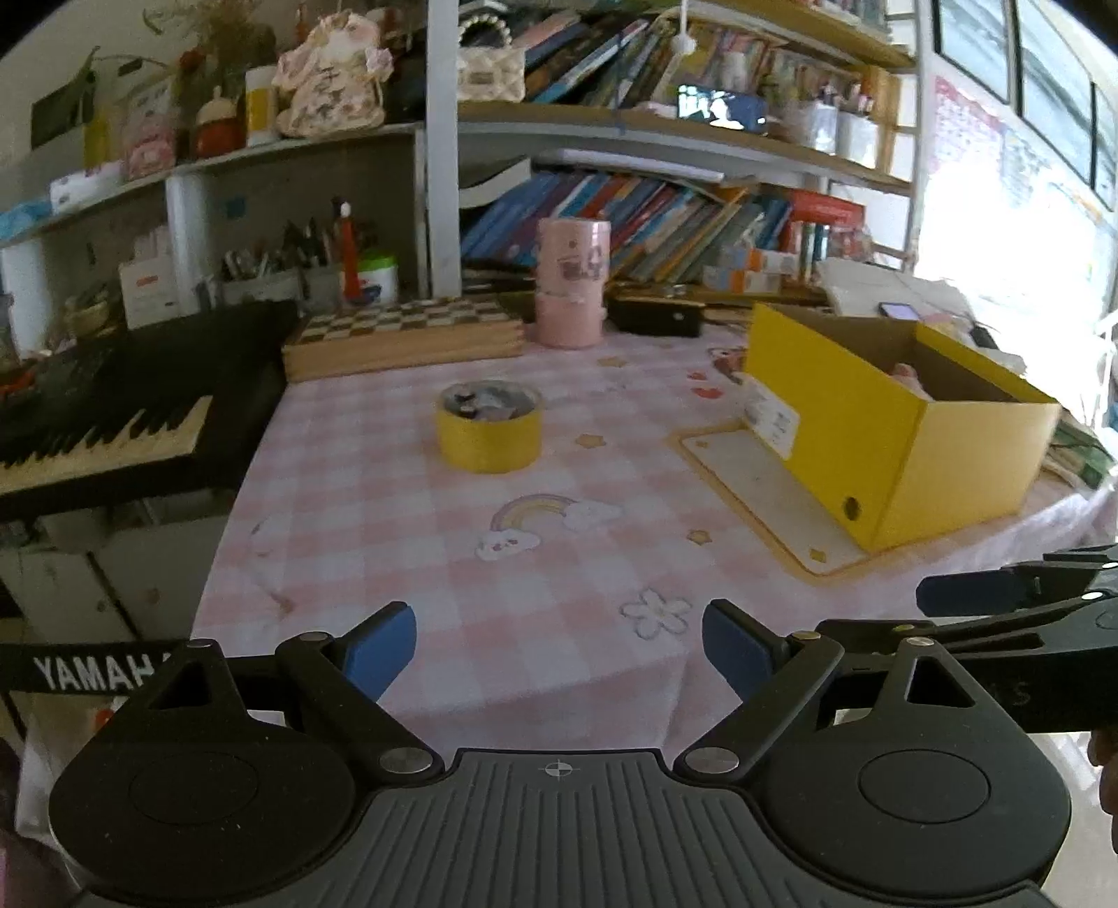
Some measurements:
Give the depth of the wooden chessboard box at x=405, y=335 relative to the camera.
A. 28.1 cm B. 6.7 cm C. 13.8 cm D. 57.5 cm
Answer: D
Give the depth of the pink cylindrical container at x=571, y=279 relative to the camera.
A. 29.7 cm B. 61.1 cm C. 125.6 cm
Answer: B
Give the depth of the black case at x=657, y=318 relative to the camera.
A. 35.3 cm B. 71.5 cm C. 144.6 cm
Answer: B
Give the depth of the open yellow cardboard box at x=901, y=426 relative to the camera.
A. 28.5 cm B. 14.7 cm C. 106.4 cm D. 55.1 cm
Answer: A
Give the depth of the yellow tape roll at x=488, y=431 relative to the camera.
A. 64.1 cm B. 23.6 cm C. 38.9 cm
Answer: C
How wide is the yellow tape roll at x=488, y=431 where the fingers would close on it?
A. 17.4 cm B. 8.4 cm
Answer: B
